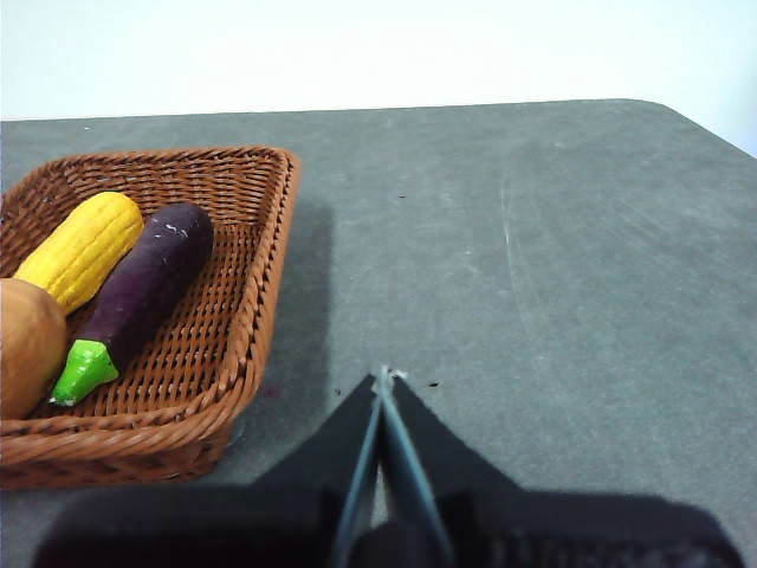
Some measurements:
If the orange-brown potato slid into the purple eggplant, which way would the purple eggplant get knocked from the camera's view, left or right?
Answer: right
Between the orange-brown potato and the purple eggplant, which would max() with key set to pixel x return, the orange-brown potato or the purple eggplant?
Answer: the purple eggplant
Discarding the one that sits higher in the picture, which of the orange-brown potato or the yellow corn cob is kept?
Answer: the orange-brown potato
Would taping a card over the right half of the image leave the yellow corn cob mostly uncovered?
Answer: yes
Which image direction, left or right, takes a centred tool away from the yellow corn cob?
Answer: right
